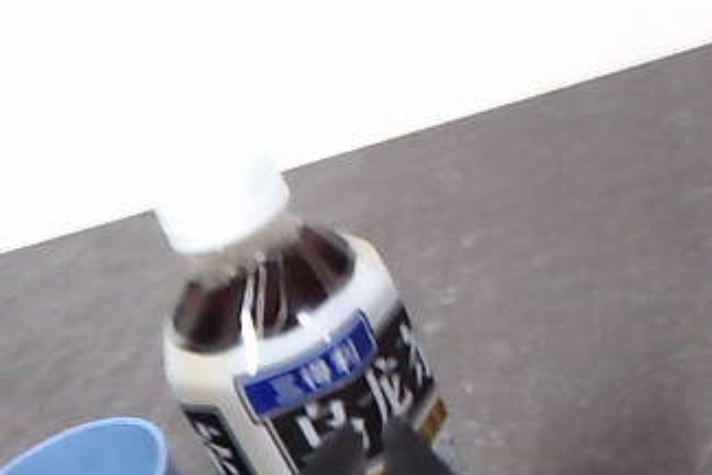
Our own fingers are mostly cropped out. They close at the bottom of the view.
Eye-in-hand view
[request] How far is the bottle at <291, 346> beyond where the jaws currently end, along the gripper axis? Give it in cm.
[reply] About 9.2 centimetres along the axis.
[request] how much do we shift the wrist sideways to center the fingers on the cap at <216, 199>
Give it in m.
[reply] Around 0.035 metres to the left.
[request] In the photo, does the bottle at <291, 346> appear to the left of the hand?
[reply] yes
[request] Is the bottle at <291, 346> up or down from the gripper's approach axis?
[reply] Go down.
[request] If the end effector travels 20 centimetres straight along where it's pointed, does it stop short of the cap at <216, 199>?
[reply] no
